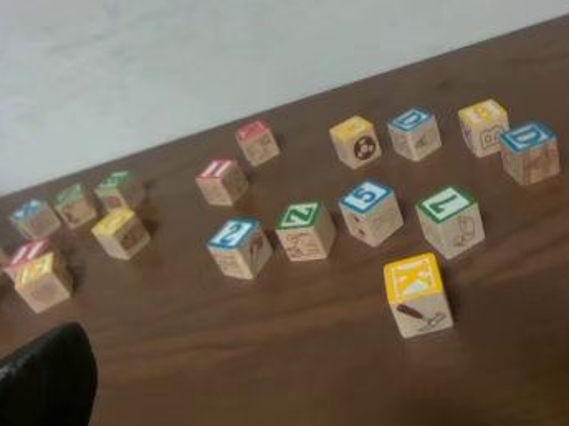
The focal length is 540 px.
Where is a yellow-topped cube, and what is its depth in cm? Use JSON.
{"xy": [417, 302], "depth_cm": 28.7}
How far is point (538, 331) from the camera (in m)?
0.279
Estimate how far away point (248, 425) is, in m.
0.286
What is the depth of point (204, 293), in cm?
38.7
